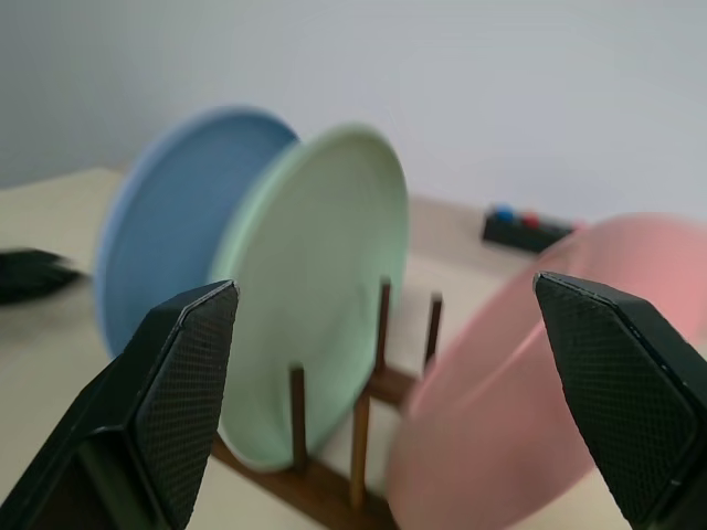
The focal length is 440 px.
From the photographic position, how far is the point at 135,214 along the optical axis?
214mm

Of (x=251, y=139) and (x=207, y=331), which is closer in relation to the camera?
(x=207, y=331)

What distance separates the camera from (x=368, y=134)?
0.239 meters

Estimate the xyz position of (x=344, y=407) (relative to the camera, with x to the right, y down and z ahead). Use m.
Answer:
(-0.003, 0.098, 0.297)

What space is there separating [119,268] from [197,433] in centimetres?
16.2

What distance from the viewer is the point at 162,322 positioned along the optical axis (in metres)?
0.071

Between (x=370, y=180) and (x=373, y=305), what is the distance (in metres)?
0.101

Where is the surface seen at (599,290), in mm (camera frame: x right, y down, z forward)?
(48, 5, 82)

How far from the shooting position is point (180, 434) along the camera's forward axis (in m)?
0.068

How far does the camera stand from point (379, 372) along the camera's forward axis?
1.032ft

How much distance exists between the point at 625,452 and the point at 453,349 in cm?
15.3

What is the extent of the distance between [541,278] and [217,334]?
0.074 meters

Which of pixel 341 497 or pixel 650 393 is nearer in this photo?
pixel 650 393

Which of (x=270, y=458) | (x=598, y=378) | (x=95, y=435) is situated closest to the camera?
(x=95, y=435)

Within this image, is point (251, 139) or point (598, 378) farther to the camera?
point (251, 139)

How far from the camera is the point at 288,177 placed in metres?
0.192

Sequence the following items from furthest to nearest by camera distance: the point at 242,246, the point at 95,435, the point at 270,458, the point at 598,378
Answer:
the point at 270,458 > the point at 242,246 > the point at 598,378 > the point at 95,435

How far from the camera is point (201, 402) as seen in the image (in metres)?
0.077

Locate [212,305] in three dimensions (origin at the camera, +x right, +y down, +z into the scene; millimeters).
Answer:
(-26, 8, 84)

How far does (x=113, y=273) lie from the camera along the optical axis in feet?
0.679

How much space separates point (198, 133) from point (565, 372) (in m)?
0.216

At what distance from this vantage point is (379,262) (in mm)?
330
